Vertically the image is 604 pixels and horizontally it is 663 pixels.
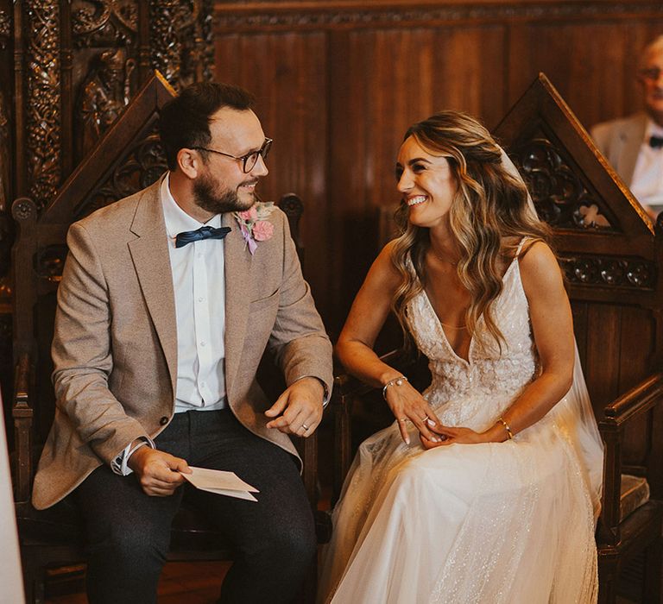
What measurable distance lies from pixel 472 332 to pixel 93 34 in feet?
5.45

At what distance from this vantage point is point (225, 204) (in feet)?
9.93

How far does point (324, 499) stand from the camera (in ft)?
14.3

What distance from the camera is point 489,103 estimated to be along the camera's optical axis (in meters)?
5.28

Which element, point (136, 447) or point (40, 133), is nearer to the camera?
point (136, 447)

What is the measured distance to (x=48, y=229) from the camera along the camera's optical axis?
3371 mm

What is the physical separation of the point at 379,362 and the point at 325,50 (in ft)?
8.10

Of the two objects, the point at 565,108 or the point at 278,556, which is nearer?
the point at 278,556

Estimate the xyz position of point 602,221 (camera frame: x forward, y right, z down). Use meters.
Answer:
(4.09, 1.04, -0.31)

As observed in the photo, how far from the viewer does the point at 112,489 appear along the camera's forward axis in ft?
9.21

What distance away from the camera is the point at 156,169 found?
3480 mm

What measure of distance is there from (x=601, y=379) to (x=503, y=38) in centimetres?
236

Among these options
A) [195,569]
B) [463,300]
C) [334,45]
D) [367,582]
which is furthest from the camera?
[334,45]

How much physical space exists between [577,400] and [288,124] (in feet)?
8.31

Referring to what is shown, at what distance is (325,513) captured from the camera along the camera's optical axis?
302 cm

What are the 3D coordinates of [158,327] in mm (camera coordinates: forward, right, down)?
(2939, -478, 70)

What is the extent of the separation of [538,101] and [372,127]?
6.36ft

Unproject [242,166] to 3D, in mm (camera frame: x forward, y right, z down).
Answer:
(2988, -251, -379)

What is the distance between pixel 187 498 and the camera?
298 centimetres

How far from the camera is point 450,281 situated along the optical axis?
3.25 m

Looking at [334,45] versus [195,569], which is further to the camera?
[334,45]

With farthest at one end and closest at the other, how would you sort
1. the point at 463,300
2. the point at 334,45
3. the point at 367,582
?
the point at 334,45 > the point at 463,300 > the point at 367,582

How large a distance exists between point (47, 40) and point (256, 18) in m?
1.81
